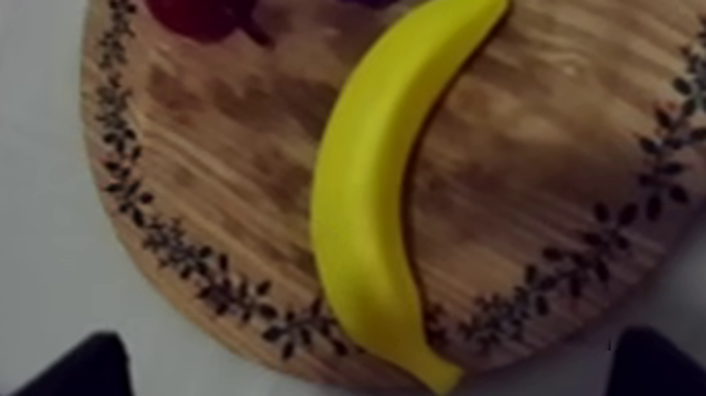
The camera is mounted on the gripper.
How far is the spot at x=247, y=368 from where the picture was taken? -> The spot at x=247, y=368 sits about 13.2 in away.
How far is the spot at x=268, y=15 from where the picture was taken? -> Roughly 13.7 in.
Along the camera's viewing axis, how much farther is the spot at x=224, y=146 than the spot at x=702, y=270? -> Something like 3.3 in.
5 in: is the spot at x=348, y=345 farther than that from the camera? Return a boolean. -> True
